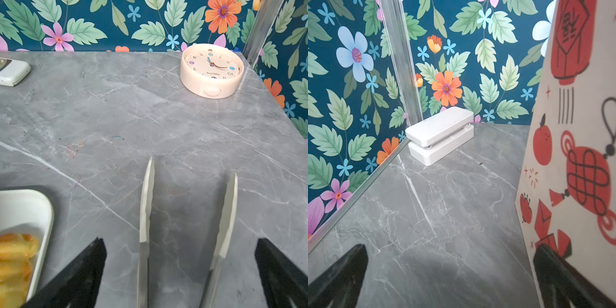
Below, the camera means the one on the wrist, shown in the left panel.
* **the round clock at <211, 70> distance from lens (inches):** 13.1
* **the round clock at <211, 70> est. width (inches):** 4.5
